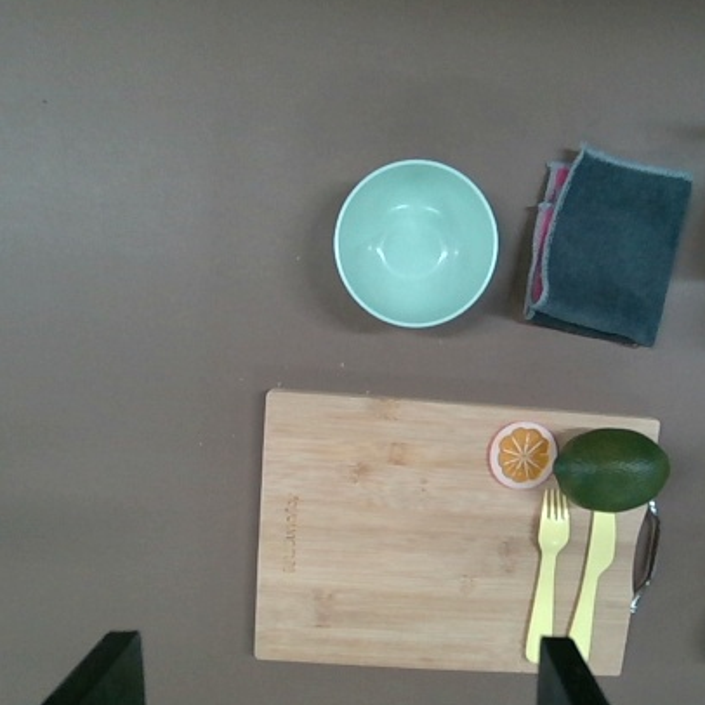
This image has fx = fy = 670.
[request] Is the cutting board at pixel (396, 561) within a radius of 970mm around the gripper fingertips?
[reply] Yes
[request] What's the distance from my viewpoint to the orange slice? Tell me briefly.
[reply] Roughly 560mm.
[request] From the wrist camera, does the orange slice show up left or right of the gripper? Tell me briefly.
[reply] Easy: right.
